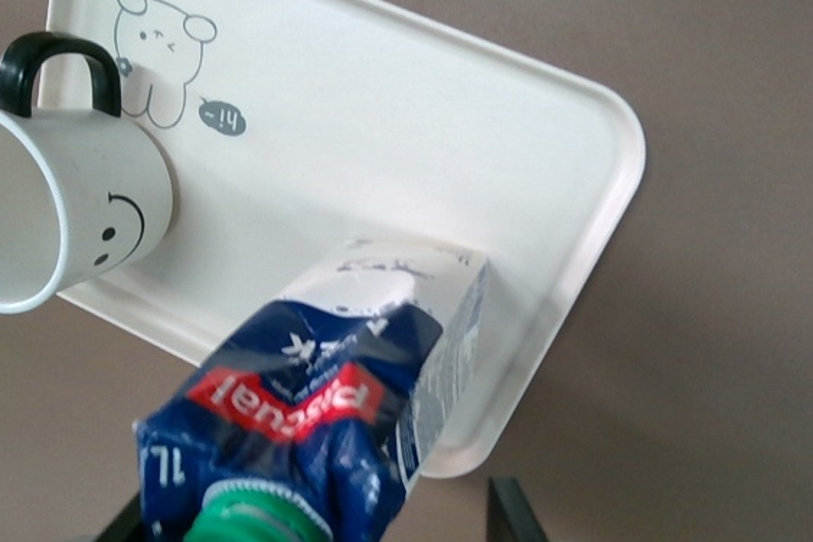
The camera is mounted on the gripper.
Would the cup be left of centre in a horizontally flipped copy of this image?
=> No
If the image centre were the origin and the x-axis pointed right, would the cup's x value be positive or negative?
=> Negative
